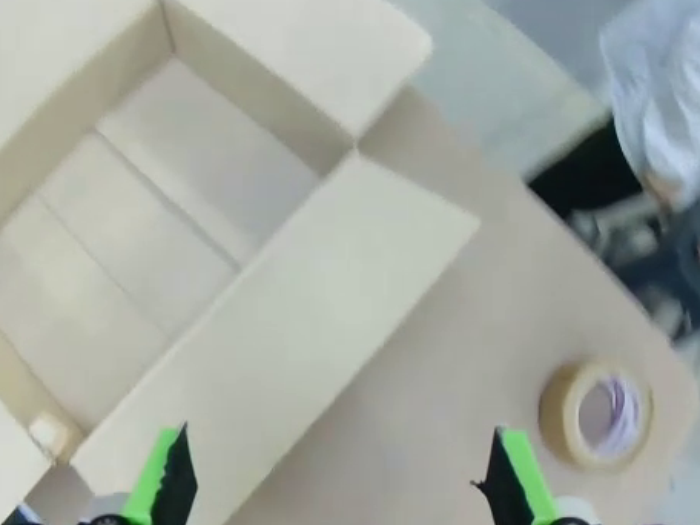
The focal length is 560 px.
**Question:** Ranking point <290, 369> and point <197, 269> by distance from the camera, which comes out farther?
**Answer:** point <197, 269>

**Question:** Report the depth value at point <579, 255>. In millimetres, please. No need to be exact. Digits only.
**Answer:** 539

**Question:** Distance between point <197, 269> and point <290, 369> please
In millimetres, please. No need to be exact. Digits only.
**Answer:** 195

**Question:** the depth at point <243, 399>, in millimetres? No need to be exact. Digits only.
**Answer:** 361

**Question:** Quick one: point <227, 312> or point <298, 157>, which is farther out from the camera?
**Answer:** point <298, 157>

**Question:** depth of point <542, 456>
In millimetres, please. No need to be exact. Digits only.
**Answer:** 484

